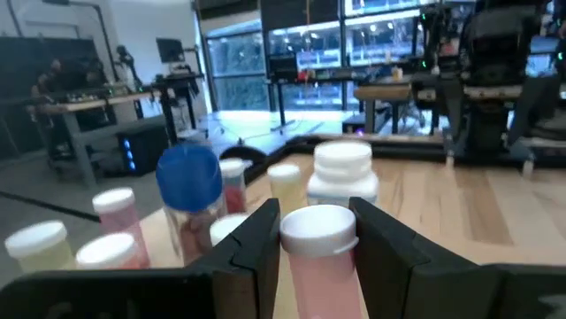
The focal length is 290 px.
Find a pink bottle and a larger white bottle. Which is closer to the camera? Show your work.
Pink bottle: pixel (320, 261), depth ≈ 9.2 cm
Larger white bottle: pixel (343, 175), depth ≈ 18.8 cm
Compare the depths: 9.2 < 18.8
Closer: pink bottle
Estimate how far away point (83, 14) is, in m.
3.593
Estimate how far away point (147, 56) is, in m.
3.826
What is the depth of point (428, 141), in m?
0.566
